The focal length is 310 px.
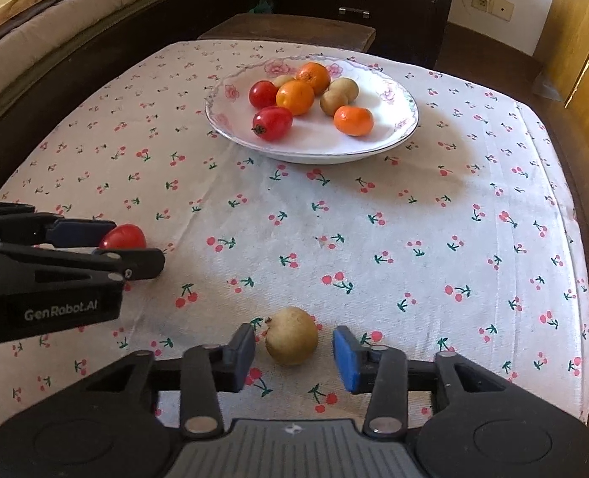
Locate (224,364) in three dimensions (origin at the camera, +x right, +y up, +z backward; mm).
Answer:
(-23, -41, -95)

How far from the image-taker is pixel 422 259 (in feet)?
0.648

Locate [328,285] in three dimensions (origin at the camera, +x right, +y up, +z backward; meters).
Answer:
(0.021, -0.028, -0.189)

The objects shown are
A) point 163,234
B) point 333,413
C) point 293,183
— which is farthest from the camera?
point 293,183

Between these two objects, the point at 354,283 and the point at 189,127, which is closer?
the point at 354,283

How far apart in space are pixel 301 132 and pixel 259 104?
0.169ft

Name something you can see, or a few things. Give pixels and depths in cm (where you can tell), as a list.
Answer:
- tan round fruit (292,336): 13.3 cm
- bed (16,30)

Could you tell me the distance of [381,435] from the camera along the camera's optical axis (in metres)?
0.052

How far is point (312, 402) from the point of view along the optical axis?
0.149 meters

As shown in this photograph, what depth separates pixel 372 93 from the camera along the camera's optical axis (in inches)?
11.34

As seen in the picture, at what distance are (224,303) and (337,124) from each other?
0.170m

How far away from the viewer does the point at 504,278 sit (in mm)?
186

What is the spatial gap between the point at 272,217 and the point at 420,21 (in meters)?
0.904

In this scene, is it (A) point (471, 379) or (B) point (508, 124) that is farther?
(B) point (508, 124)

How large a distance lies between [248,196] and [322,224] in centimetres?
5.9

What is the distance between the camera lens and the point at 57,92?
30.6 centimetres

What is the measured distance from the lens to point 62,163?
25.6cm

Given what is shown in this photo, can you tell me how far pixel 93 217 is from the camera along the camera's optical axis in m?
0.219
